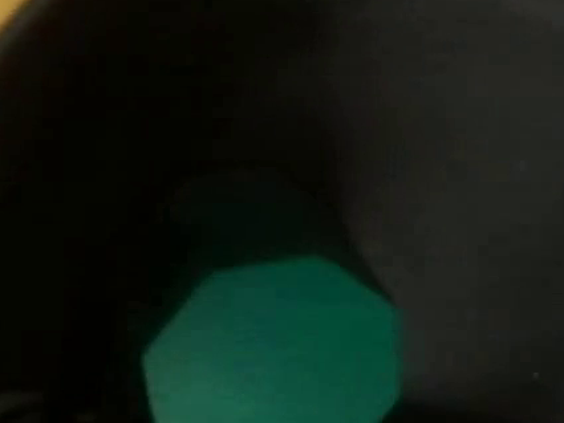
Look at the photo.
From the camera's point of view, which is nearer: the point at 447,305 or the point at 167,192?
point at 167,192
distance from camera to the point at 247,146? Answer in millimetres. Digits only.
166
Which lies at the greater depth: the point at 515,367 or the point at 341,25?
point at 515,367
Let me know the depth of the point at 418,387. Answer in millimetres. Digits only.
194
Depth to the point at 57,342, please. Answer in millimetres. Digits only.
156
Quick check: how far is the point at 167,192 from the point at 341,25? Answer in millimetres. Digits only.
39
